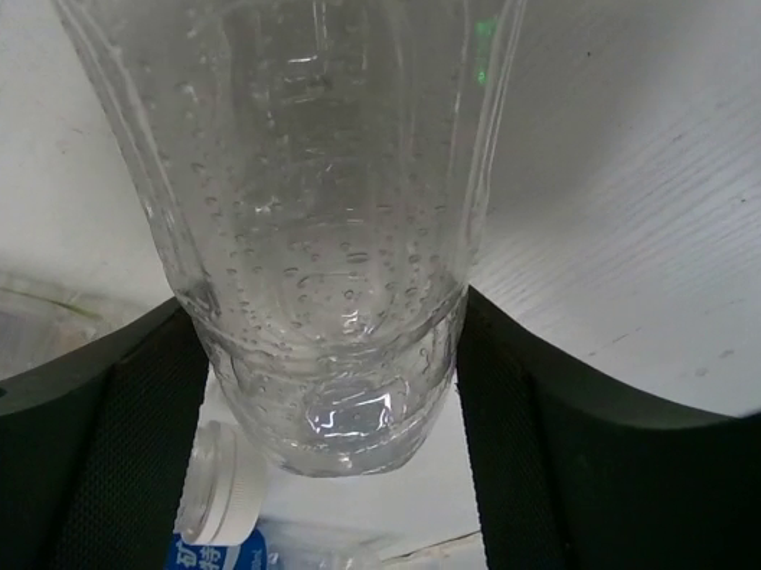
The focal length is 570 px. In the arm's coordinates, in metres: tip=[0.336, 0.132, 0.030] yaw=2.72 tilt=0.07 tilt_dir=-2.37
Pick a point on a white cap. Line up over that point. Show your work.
White cap: at (218, 484)
Where the gripper would land: (335, 295)
Offset right in the image ≈ -0.041 m
Offset up in the image ≈ -0.073 m
Image right, in the arm's axes = (cos(yaw), sin(yaw)) = (cos(2.72), sin(2.72)) = (-0.912, 0.409)
Image up, in the arm's axes = (-sin(yaw), cos(yaw)) = (-0.409, -0.912)
Move = offset right × image right + offset up × image up = -0.041 × (-0.912, 0.409) + (-0.073) × (-0.409, -0.912) = (0.067, 0.050) m
Target = tip + move = (0.336, 0.132) + (0.067, 0.050) = (0.403, 0.182) m
Length of the move = √(0.067² + 0.050²) = 0.084 m
Lined up before moving (within 0.02 m)? 0.084 ≥ 0.02, so no
